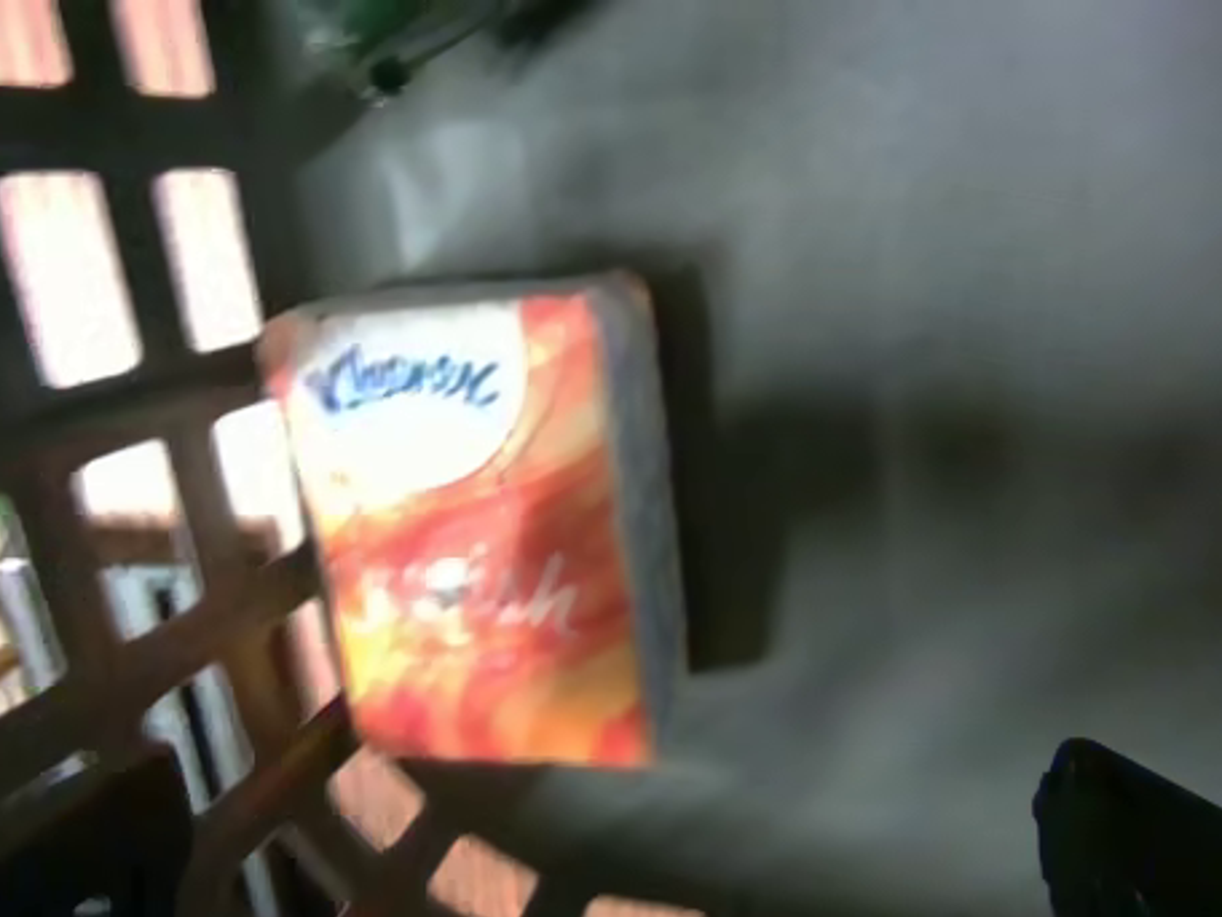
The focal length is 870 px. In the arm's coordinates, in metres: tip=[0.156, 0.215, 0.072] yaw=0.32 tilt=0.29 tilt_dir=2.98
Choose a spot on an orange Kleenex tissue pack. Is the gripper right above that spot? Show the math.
Orange Kleenex tissue pack: pixel (491, 524)
Going straight down, the gripper lands at: (658, 640)
Offset right in the image ≈ -0.024 m
Offset up in the image ≈ 0.017 m
Image right, in the arm's axes = (cos(yaw), sin(yaw)) = (cos(0.32), sin(0.32)) = (0.949, 0.315)
Image up, in the arm's axes = (-sin(yaw), cos(yaw)) = (-0.315, 0.949)
Move = offset right × image right + offset up × image up = -0.024 × (0.949, 0.315) + 0.017 × (-0.315, 0.949) = (-0.028, 0.009) m
Goal = tip + move = (0.156, 0.215) + (-0.028, 0.009) = (0.128, 0.224) m
Length of the move = √((-0.028)² + 0.009²) = 0.029 m
Lined up (within 0.02 m)? 0.029 ≥ 0.02, so no
